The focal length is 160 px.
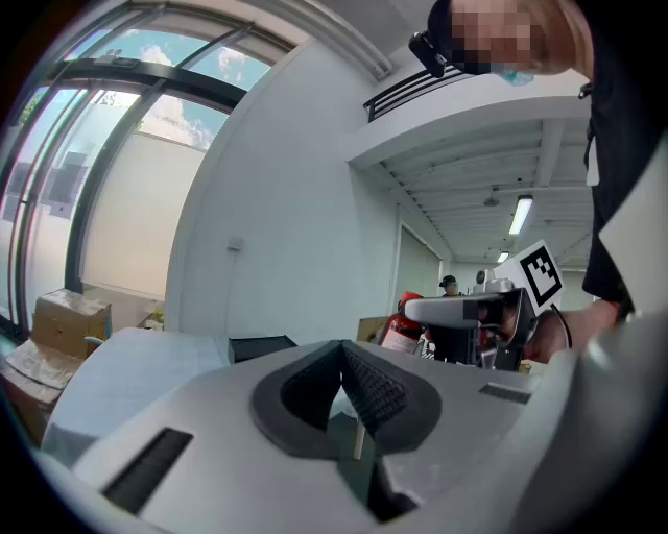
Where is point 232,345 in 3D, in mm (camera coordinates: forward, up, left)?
(461, -283, 364)

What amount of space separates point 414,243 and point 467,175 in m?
1.737

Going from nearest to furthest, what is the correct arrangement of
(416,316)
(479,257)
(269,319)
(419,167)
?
(416,316)
(269,319)
(419,167)
(479,257)

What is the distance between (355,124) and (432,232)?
8.649 ft

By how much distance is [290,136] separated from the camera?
1.098 m

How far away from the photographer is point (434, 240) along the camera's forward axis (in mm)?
3416

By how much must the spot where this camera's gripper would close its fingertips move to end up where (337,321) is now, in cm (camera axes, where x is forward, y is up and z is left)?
(140.7, -50.8, -0.9)

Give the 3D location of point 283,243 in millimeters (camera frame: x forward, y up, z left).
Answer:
(1131, 164, 390)

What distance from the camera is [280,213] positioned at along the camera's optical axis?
1102mm

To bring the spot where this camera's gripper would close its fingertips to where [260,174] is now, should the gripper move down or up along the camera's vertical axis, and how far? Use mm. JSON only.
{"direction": "up", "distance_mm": 709}

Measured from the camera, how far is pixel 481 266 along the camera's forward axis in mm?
3837

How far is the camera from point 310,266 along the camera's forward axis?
1295 millimetres

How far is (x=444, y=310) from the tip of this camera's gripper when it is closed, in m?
0.111

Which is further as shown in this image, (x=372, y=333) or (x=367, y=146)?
(x=372, y=333)

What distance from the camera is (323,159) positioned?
133.2cm

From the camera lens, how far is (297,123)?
1.124 m

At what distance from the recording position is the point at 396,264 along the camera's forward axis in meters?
2.189

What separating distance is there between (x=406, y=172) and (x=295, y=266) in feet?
6.229

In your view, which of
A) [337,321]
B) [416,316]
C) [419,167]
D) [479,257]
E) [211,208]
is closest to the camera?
[416,316]

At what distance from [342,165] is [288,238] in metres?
1.017

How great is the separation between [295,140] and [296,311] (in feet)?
4.800

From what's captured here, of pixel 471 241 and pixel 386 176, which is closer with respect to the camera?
pixel 386 176

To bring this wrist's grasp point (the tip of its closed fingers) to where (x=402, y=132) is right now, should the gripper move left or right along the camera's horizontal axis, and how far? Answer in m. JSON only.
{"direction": "right", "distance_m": 0.562}

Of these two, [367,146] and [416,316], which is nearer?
[416,316]

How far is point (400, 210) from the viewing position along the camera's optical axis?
89.89 inches

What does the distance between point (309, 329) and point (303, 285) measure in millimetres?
396

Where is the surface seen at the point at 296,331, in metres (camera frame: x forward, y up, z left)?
(1.221, -0.542, 0.321)
